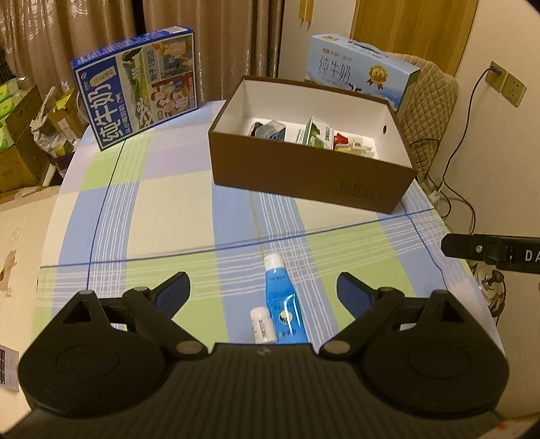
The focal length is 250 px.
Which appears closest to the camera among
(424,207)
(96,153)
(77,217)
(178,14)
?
(77,217)

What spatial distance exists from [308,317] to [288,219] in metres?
0.17

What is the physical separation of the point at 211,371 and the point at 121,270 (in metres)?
0.36

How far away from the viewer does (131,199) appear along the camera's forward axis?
0.43 m

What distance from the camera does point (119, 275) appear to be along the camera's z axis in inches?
13.29

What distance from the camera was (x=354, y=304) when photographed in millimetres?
113

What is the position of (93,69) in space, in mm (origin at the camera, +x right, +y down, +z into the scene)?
(-342, -292, 356)

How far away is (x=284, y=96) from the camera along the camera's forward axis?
1.775ft

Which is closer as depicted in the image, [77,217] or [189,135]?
[77,217]

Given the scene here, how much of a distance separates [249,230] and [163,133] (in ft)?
1.13

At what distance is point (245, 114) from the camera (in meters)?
0.60

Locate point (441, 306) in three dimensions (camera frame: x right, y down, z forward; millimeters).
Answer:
(67, 35, 73)

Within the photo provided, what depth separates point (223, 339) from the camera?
11.73 inches

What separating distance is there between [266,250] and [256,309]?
10.5cm

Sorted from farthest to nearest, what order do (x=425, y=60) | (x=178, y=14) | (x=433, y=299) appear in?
1. (x=178, y=14)
2. (x=425, y=60)
3. (x=433, y=299)

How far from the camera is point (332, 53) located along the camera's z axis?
1.715ft

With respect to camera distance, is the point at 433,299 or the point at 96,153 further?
the point at 96,153

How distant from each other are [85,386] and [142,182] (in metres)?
0.47

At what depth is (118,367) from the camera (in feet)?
0.15

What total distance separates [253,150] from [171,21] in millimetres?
1306

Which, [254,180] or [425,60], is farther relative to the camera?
[425,60]

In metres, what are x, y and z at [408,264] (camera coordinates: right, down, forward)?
(0.250, 0.087, 0.377)

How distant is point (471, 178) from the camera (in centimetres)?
71.2
